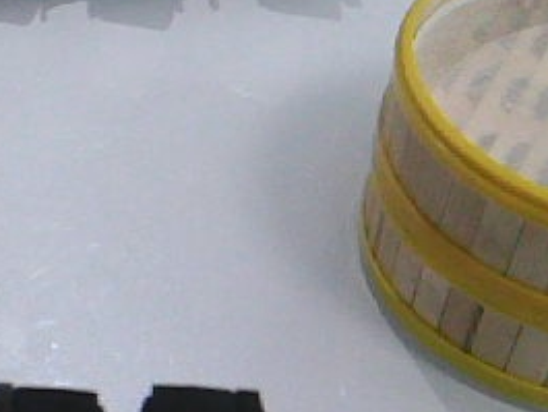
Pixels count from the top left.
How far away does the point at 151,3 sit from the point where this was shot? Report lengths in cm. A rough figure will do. 72cm
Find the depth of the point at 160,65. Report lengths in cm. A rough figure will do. 68cm
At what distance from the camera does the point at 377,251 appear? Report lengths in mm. 544mm
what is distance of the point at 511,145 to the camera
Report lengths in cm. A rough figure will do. 50cm
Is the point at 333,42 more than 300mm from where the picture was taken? yes
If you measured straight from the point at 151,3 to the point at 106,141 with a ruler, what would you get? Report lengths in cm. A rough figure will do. 15cm
